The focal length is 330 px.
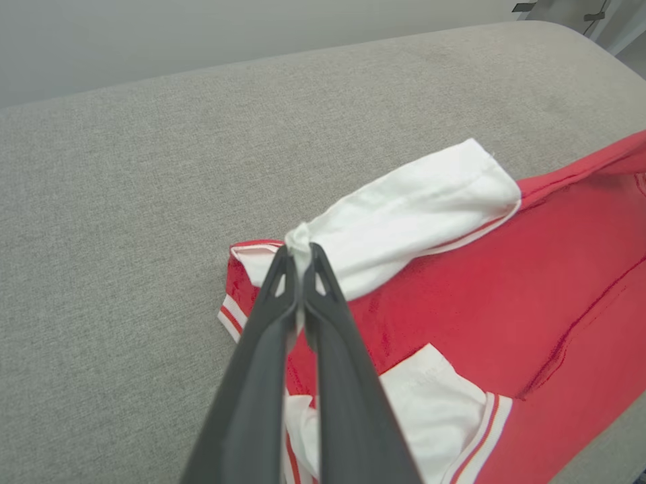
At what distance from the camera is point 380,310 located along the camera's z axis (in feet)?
0.730

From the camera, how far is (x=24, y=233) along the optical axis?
19.7 centimetres

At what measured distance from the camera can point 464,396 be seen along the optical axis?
0.203 m

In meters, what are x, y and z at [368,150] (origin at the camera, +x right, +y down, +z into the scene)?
(0.040, -0.081, 0.292)

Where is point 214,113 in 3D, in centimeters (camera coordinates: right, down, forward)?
(-9.7, -11.6, 28.2)

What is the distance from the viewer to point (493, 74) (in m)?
0.402

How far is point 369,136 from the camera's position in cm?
30.1

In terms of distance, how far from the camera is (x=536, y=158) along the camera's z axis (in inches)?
13.19

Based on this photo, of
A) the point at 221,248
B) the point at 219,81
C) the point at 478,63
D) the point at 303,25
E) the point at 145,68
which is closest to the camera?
the point at 221,248

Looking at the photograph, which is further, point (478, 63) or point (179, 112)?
point (478, 63)

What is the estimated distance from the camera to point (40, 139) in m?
0.236

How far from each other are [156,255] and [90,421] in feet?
0.329

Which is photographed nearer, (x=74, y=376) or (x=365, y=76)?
(x=74, y=376)

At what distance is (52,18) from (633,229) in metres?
0.681

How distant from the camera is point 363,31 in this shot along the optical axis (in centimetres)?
58.5

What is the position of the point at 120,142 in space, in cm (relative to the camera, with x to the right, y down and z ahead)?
(-16.5, -8.2, 24.7)

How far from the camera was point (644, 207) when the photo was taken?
1.084ft

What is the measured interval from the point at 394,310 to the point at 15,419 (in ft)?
0.749

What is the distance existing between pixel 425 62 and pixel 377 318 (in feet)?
1.057

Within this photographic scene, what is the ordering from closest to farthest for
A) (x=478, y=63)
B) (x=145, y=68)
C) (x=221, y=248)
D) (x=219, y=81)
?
(x=221, y=248), (x=219, y=81), (x=478, y=63), (x=145, y=68)

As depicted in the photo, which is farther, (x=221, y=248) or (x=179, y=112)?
(x=179, y=112)

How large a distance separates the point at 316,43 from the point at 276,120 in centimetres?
36.1

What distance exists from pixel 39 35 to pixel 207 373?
0.496 metres
